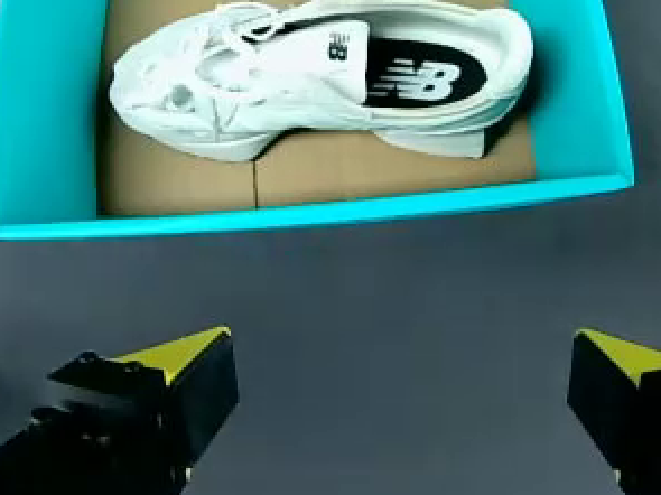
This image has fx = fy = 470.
Query: camera-to-point [270, 263] minus camera-to-point [585, 366], in inches? Answer in JSON.
Result: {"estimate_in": 10}
Query: Depth estimate for point [296, 276], please. Use inches. Answer in JSON.
Result: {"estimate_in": 14}
Query: Let me know the depth of point [108, 162]. Use inches. Answer in JSON.
Result: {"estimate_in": 14}
